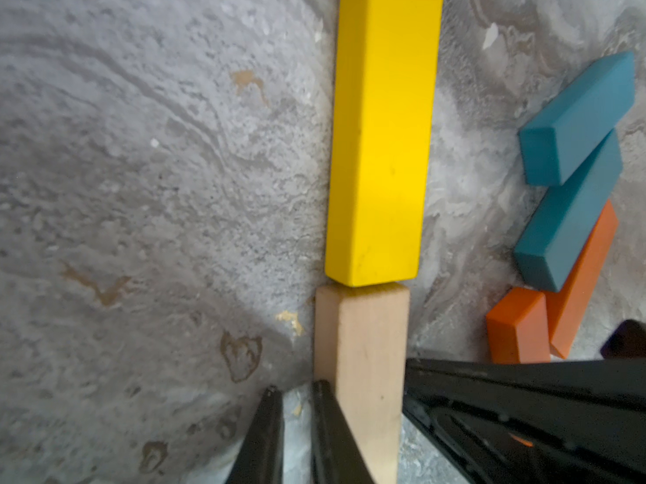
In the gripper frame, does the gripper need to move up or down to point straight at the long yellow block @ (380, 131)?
up
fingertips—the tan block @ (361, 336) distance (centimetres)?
2.8
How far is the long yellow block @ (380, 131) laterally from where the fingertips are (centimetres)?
right: 2.3
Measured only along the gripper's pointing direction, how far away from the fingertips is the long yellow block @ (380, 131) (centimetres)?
2.3
